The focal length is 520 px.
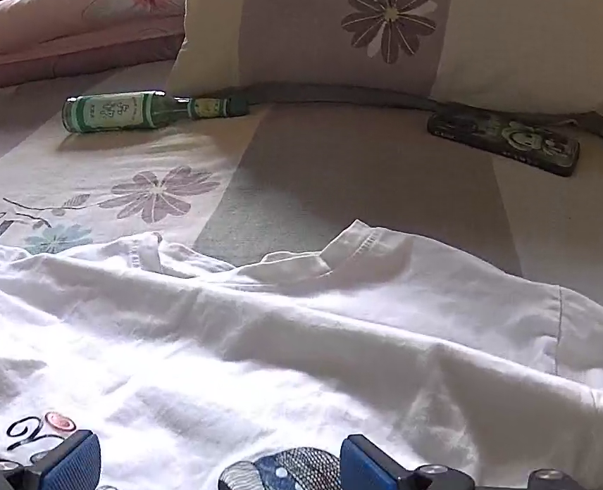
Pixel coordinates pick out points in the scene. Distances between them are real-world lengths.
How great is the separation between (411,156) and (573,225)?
0.563 ft

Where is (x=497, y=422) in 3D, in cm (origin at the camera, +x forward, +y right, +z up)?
(22.4, 9.4, -7.9)

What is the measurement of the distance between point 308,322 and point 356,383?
0.142ft

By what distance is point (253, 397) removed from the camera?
0.237 m

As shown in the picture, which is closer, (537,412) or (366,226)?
(537,412)

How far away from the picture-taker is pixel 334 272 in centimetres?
33.6

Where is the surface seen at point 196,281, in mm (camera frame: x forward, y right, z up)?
(338, -68, -23)

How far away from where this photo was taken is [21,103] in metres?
0.831

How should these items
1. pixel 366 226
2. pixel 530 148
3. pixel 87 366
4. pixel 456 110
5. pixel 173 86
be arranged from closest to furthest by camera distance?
pixel 87 366, pixel 366 226, pixel 530 148, pixel 456 110, pixel 173 86

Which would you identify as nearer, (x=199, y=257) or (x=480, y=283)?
(x=480, y=283)

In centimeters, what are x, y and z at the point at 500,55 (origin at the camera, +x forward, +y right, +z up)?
(52.2, 22.2, 21.1)

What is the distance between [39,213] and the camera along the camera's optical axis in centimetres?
48.0

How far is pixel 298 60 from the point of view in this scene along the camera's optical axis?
598mm

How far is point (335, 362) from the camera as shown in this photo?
0.257m

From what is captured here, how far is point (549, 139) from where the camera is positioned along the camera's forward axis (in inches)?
20.12

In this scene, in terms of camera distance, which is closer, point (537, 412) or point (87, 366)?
point (537, 412)

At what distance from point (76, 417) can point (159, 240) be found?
21.8cm

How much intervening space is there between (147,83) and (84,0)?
0.769 ft

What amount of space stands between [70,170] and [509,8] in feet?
1.727

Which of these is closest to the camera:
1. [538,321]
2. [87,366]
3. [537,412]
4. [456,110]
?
[537,412]

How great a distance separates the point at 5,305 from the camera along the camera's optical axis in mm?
257

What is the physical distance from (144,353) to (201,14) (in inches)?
20.21

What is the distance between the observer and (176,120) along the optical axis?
0.632 metres
